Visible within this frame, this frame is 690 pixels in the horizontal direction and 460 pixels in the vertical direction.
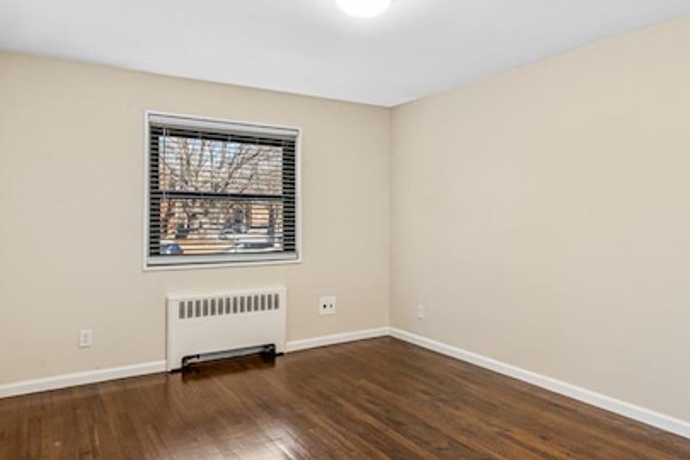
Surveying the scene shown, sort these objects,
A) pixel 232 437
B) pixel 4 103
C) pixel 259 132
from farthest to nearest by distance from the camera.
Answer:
pixel 259 132 → pixel 4 103 → pixel 232 437

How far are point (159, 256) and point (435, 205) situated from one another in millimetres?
2348

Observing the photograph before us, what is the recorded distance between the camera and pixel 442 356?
4.44 m

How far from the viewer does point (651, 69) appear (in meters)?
2.81

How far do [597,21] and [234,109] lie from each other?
2.95 meters

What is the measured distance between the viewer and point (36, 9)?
3.06 metres

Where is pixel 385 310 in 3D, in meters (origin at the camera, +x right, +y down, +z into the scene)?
(0.44, 0.83, 5.33)

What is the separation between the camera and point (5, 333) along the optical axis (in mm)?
3839

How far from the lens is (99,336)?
13.5 ft

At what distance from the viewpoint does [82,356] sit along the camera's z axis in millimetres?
4070

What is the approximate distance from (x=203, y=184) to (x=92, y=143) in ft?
2.78

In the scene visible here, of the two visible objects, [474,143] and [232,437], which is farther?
[474,143]

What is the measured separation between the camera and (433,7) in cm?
276

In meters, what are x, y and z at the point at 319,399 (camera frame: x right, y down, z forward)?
(-0.15, 1.13, 3.52)

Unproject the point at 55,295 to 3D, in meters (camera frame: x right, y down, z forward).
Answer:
(-2.00, 0.46, 3.98)

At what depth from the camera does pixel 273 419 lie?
10.5ft

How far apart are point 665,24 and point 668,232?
1.19 metres

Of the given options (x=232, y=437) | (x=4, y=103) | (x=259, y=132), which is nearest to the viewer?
(x=232, y=437)

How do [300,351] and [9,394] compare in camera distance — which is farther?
[300,351]

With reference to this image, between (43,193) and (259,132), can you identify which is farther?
(259,132)

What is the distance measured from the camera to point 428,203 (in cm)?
476

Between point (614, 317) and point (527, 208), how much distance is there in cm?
101

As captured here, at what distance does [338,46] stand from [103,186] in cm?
204
